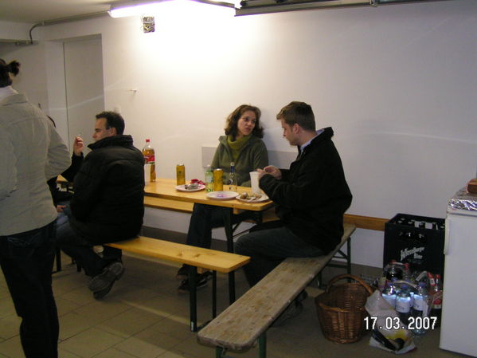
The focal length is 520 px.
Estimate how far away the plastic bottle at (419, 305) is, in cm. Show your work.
Endpoints: (421, 282), (419, 334)
Physical size ≈ 32.3 cm
Apparent size = sqrt((421 - 419)^2 + (334 - 282)^2) = 52 px
Depth = focal length * physical size / apparent size = 520 * 32.3 / 52 = 323.0 cm
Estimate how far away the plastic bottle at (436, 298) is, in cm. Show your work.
Endpoints: (435, 274), (436, 326)
Physical size ≈ 33.4 cm
Apparent size = sqrt((436 - 435)^2 + (326 - 274)^2) = 52 px
Depth = focal length * physical size / apparent size = 520 * 33.4 / 52 = 334.0 cm
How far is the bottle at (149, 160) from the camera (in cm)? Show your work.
Endpoints: (147, 138), (152, 182)
Physical size ≈ 38.5 cm
Apparent size = sqrt((152 - 147)^2 + (182 - 138)^2) = 44 px
Depth = focal length * physical size / apparent size = 520 * 38.5 / 44 = 455.0 cm
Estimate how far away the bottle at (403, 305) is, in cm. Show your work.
Endpoints: (407, 285), (403, 323)
Physical size ≈ 23.8 cm
Apparent size = sqrt((407 - 403)^2 + (323 - 285)^2) = 38 px
Depth = focal length * physical size / apparent size = 520 * 23.8 / 38 = 325.7 cm
